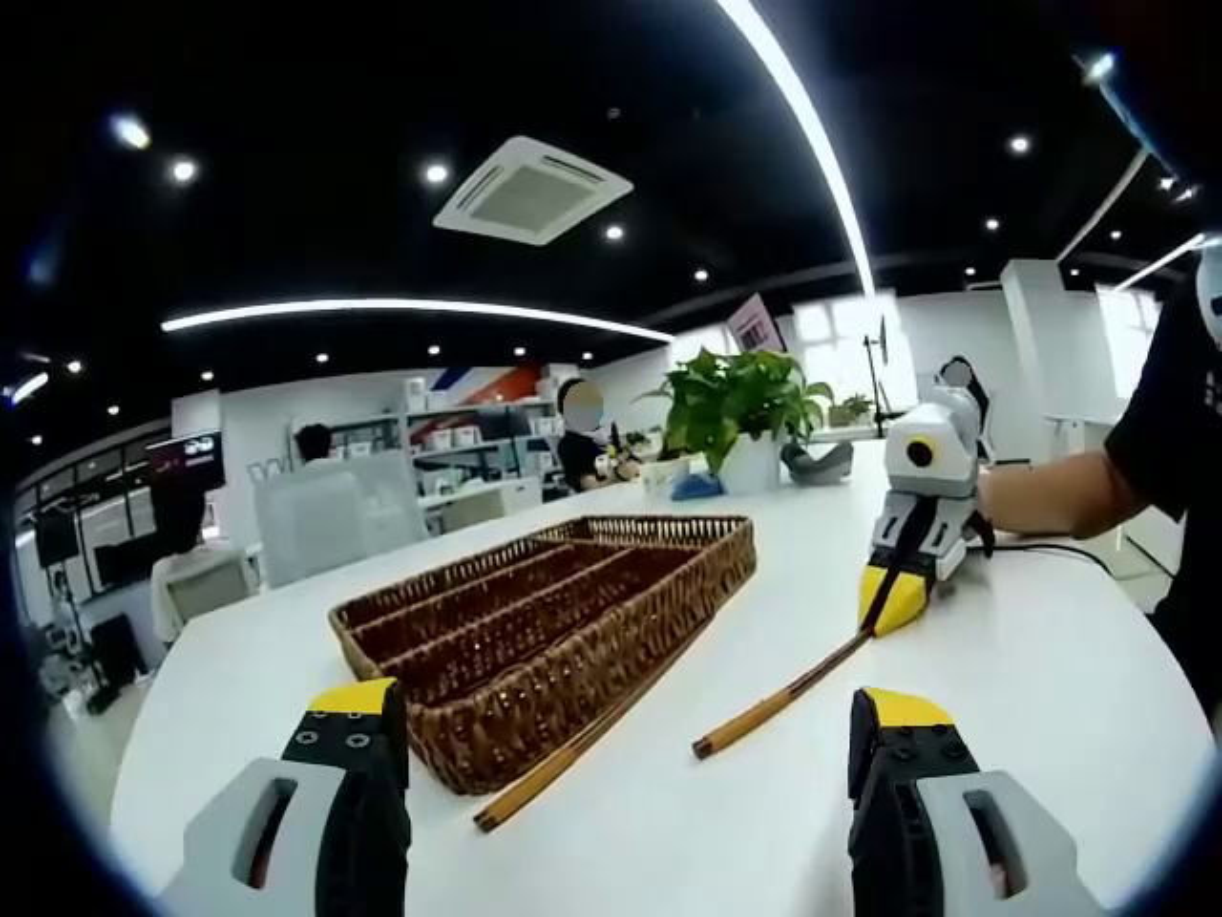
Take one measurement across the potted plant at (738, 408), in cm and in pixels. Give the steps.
Real size ~ 25.9 cm
Edge pixels: (679, 363), (781, 441)
Apparent size = sqrt((781 - 679)**2 + (441 - 363)**2) = 128 px
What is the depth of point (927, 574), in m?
0.21
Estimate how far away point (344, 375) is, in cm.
357.3
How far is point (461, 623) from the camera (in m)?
0.31
